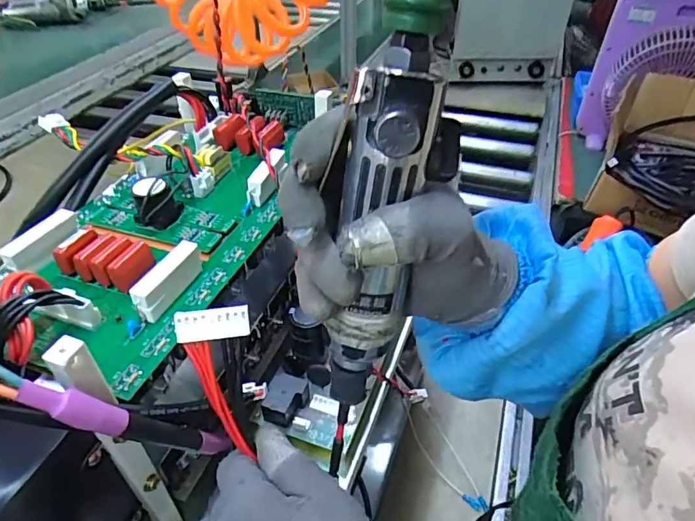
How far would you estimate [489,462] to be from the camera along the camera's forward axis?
2.117 ft

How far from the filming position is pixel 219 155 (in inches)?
14.72

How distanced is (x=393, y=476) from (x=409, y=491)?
0.086 feet

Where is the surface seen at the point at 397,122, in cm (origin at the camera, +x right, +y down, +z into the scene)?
(1.9, -5.5, 19.8)

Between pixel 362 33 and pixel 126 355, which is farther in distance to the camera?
pixel 362 33

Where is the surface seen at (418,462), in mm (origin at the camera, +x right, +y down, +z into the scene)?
(93, 269, 640)

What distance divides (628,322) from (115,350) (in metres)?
0.31

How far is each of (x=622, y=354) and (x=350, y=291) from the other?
0.486 ft

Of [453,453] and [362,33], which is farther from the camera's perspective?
[362,33]

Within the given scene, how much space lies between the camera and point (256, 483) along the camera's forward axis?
0.24 m

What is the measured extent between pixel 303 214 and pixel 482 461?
1.812ft

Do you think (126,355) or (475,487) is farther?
(475,487)

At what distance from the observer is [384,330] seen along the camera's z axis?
0.810 feet

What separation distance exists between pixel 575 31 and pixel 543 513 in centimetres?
181.3

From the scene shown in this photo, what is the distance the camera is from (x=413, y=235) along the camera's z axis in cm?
20.5

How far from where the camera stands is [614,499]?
0.696 feet

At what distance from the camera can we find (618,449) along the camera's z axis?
220 mm

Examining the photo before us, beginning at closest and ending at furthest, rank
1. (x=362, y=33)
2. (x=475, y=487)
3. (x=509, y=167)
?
1. (x=475, y=487)
2. (x=509, y=167)
3. (x=362, y=33)

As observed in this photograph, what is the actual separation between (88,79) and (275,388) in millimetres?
548

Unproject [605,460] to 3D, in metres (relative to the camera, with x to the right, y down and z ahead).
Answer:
(0.119, 0.093, 0.226)

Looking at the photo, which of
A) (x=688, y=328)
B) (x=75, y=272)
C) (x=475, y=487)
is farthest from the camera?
(x=475, y=487)

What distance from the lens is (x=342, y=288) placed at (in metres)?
0.22

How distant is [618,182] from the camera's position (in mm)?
945
